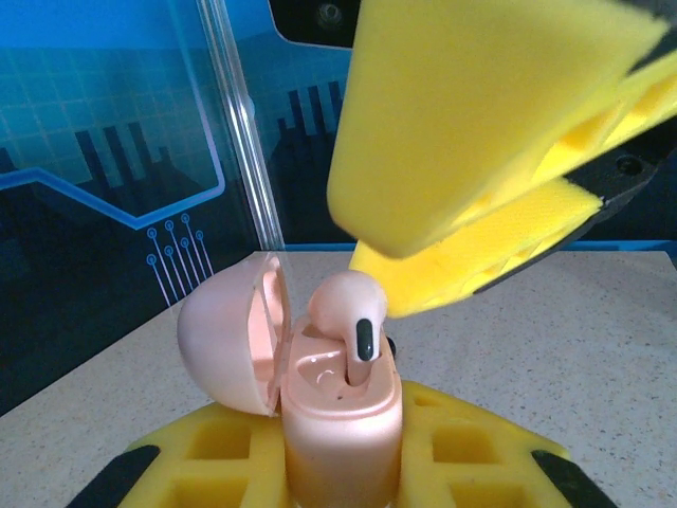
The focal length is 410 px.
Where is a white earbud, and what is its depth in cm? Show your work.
Pixel: (349, 304)
Opposite edges: (333, 338), (387, 305)
Span in pixels = √((387 − 333)² + (338 − 305)²) = 63 px
True span ≈ 1.2 cm
Distance = focal length × true span / span in pixels = 410 × 1.2 / 63 = 7.8 cm
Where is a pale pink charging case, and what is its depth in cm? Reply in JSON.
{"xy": [243, 351], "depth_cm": 5.8}
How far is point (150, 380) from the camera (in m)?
0.491
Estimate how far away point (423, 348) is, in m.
0.447
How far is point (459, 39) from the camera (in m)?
0.045
